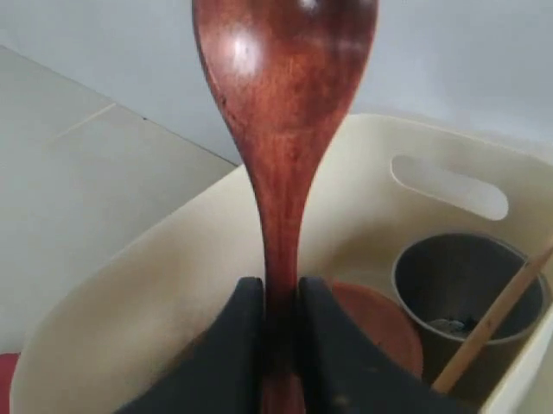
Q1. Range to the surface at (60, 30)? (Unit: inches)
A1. 27.9 inches

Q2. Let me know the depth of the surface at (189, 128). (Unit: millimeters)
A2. 573 millimeters

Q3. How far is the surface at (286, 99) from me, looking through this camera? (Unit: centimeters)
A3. 8.7 centimeters

